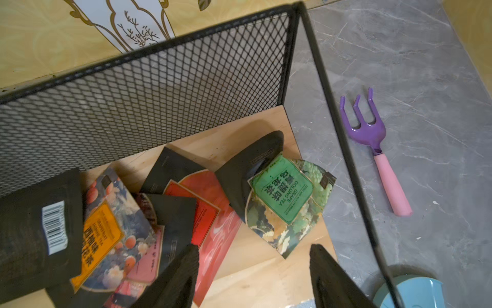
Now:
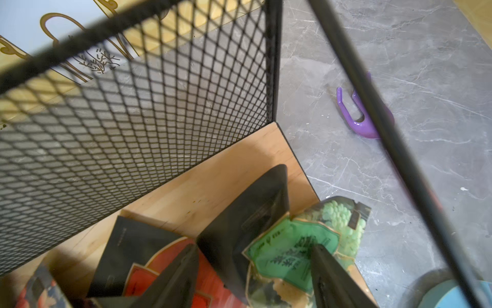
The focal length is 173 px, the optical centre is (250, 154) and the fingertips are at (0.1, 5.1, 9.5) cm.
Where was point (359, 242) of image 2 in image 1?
[327, 200]
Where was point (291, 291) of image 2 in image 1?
[276, 218]
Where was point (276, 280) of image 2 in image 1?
[267, 207]
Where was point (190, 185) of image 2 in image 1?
[215, 136]
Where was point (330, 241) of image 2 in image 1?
[307, 187]
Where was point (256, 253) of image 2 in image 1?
[258, 179]
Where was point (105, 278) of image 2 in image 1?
[151, 185]
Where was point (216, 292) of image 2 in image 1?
[223, 207]
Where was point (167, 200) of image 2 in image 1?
[199, 143]
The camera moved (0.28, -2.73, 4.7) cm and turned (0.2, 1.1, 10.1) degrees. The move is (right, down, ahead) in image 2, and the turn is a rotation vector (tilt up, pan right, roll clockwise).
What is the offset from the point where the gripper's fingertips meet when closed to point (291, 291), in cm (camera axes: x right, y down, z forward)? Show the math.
In image 1: (276, 218)
Lens distortion: small
Corrected for the turn = (276, 218) rotated by (-0.2, -1.1, -10.1) degrees = (283, 213)
Disparity in y = 213 - 291 = -78 px
Pixels from centre = 213 - 154 = 59 px
Depth = (focal length * move down - pixels from centre * move ahead) / disparity = (173 * (-2.73) - 59 * 4.7) / (-78) = (-472.29 - 277.3) / (-78) = -749.59 / (-78) = 9.6 cm
Right of the camera ≈ 2.3 cm
Down from the camera ≈ 7.1 cm
From the fingertips = (right, down, depth) - fingertips = (2.3, 7.1, 9.6) - (0.1, 5.1, 9.5) = (2.2, 2.0, 0.1) cm
Would the fingertips close on that exact spot? no
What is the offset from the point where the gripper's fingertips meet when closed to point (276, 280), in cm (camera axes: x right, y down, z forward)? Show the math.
In image 1: (267, 207)
Lens distortion: small
Corrected for the turn = (267, 207) rotated by (-0.2, -1.1, -10.1) degrees = (273, 204)
Disparity in y = 204 - 280 = -76 px
Pixels from centre = 204 - 154 = 50 px
Depth = (focal length * move down - pixels from centre * move ahead) / disparity = (173 * (-2.73) - 50 * 4.7) / (-76) = (-472.29 - 235) / (-76) = -707.29 / (-76) = 9.3 cm
Right of the camera ≈ 1.4 cm
Down from the camera ≈ 6.3 cm
From the fingertips = (right, down, depth) - fingertips = (1.4, 6.3, 9.3) - (0.1, 5.1, 9.5) = (1.3, 1.2, -0.2) cm
Would the fingertips close on that exact spot? yes
